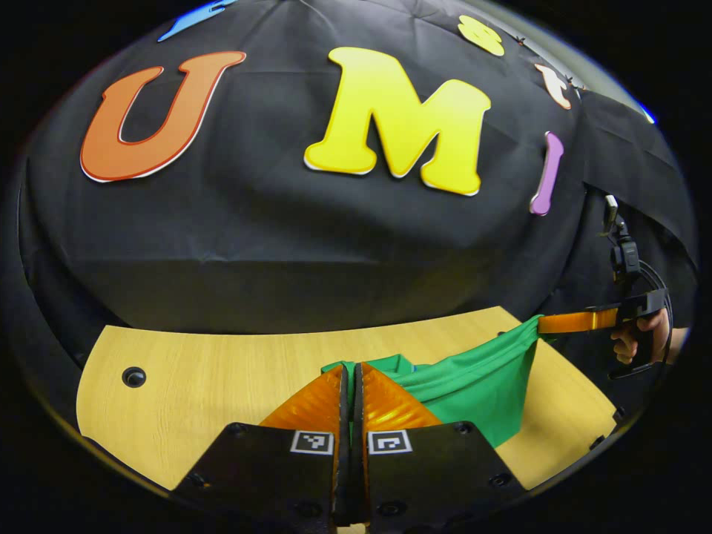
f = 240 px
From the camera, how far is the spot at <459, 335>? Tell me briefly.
50.5 cm, roughly.

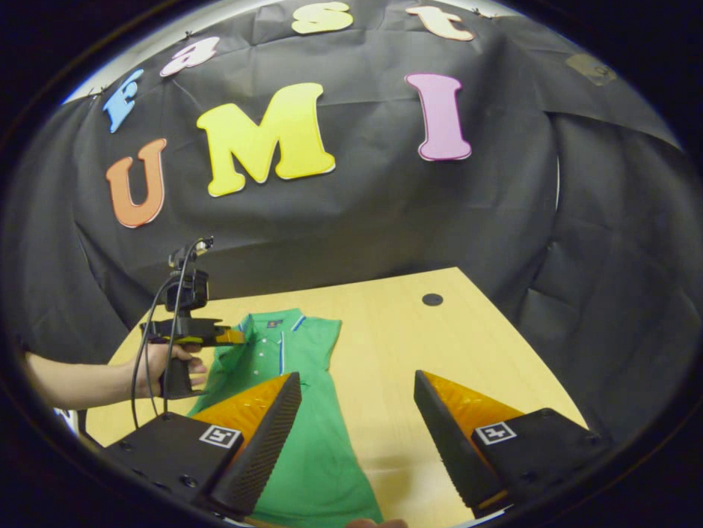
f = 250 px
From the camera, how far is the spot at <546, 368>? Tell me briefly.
29.4 cm, roughly.

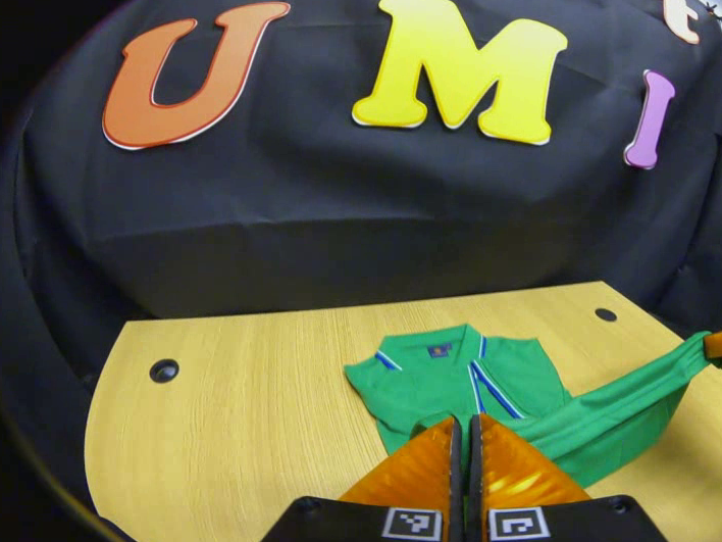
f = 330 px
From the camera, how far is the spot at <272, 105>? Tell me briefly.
41.5 cm, roughly.

